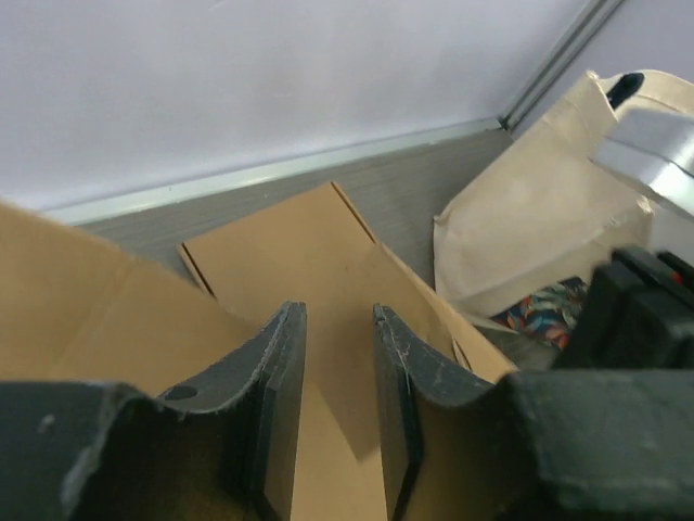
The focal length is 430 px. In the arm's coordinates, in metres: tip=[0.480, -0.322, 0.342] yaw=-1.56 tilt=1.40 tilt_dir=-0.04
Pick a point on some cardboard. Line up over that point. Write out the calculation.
Cardboard: pixel (307, 249)
Spot straight below the gripper: (259, 436)
Offset right in the image ~ 0.032 m
Offset up in the image ~ 0.194 m
Image right, in the arm's axes = (cos(yaw), sin(yaw)) = (cos(-1.56), sin(-1.56)) = (0.011, -1.000)
Image up, in the arm's axes = (-sin(yaw), cos(yaw)) = (1.000, 0.011)
Move = offset right * image right + offset up * image up = 0.032 * (0.011, -1.000) + 0.194 * (1.000, 0.011) = (0.194, -0.030) m
Target = tip + move = (0.480, -0.322) + (0.194, -0.030) = (0.674, -0.352) m
Length of the move = sqrt(0.194**2 + (-0.030)**2) = 0.196 m
Lined up already (within 0.02 m)? 0.196 >= 0.02, so no
